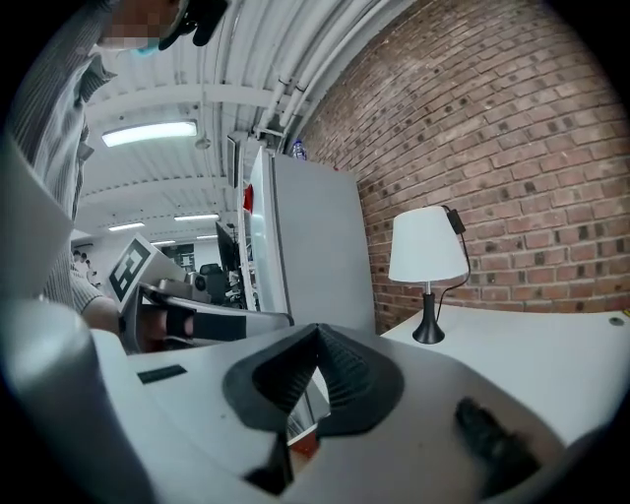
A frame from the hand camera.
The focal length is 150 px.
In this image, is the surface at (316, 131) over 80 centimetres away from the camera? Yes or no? yes
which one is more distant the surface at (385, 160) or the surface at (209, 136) the surface at (209, 136)
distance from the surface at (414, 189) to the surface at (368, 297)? 61.5 centimetres
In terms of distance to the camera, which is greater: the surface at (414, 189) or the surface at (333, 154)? the surface at (333, 154)
